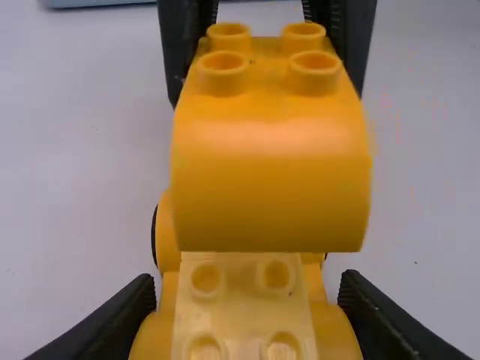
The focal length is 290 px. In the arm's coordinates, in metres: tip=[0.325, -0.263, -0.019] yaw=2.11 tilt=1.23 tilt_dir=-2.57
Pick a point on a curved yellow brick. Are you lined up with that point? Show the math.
Curved yellow brick: pixel (266, 172)
Going straight down, the gripper lands at: (247, 289)
Error right in the image ≈ 0.008 m
Error up in the image ≈ -0.007 m, ignoring height (the point only appears above the landing spot because of the viewpoint)
Image right, in the arm's axes = (cos(yaw), sin(yaw)) = (cos(2.11), sin(2.11)) = (-0.513, 0.858)
Image up, in the arm's axes = (-sin(yaw), cos(yaw)) = (-0.858, -0.513)
Move = error right × image right + error up × image up = 0.008 × (-0.513, 0.858) + (-0.007) × (-0.858, -0.513) = (0.002, 0.010) m
Target = tip + move = (0.325, -0.263) + (0.002, 0.010) = (0.327, -0.253) m
Length of the move = √(0.002² + 0.010²) = 0.010 m
Lined up (within 0.02 m)? 0.010 < 0.02, so yes
